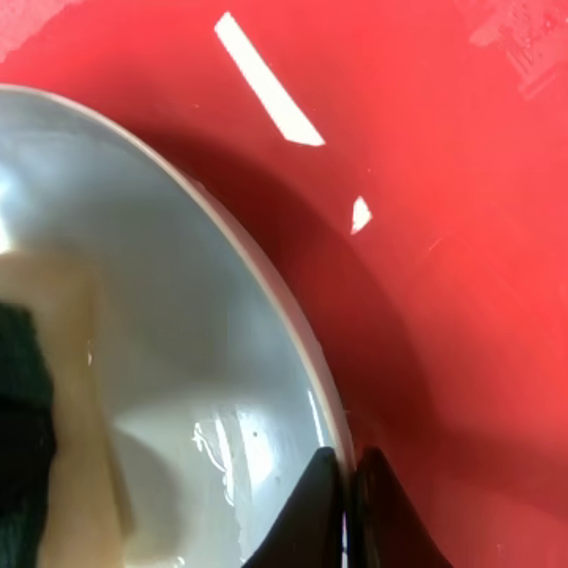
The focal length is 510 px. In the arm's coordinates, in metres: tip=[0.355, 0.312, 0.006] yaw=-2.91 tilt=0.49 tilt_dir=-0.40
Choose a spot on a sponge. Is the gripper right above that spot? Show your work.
Sponge: pixel (8, 310)
Where the gripper would land: (370, 444)
Gap right in the picture ~ -0.085 m
Gap up in the picture ~ 0.023 m
Picture right, in the arm's axes = (cos(yaw), sin(yaw)) = (cos(-2.91), sin(-2.91)) = (-0.973, -0.230)
Picture up, in the arm's axes = (-sin(yaw), cos(yaw)) = (0.230, -0.973)
Move = gap right * picture right + gap up * picture up = -0.085 * (-0.973, -0.230) + 0.023 * (0.230, -0.973) = (0.088, -0.003) m
Target = tip + move = (0.355, 0.312) + (0.088, -0.003) = (0.443, 0.309) m
Length of the move = sqrt(0.088**2 + (-0.003)**2) = 0.088 m
Lined up (within 0.02 m)? 0.088 >= 0.02, so no
